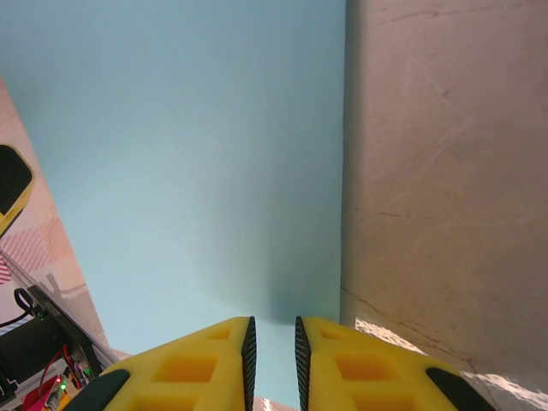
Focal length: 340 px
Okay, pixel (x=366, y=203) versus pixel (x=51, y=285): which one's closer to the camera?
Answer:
pixel (x=366, y=203)
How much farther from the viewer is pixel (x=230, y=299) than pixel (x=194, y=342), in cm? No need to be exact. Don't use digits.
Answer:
five centimetres
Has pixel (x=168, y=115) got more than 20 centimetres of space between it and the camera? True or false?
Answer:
false
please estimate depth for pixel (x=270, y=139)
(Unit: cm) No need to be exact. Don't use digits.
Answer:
nine centimetres
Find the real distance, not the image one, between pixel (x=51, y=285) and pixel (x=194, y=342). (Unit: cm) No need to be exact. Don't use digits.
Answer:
forty-two centimetres
